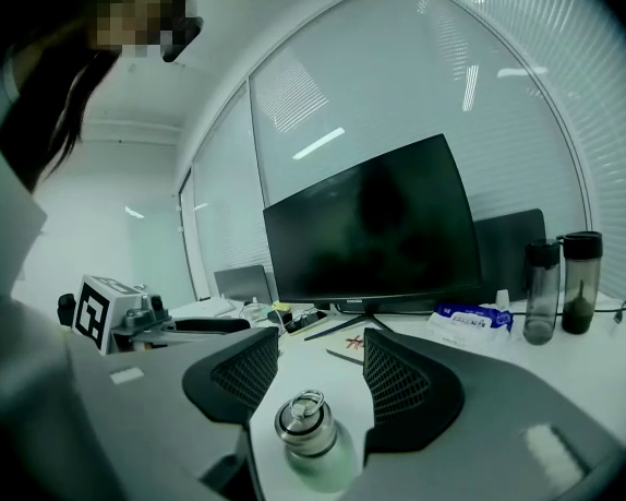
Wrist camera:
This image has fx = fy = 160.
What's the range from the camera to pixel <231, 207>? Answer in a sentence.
In this image, the depth of pixel <231, 207> is roughly 106.7 cm.

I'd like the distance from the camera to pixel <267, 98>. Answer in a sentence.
The distance between the camera and pixel <267, 98> comes out to 75.3 cm.

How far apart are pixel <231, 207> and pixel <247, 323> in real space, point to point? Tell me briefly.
The distance of pixel <231, 207> from pixel <247, 323> is about 106.8 cm.

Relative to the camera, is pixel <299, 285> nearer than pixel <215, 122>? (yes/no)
Yes.

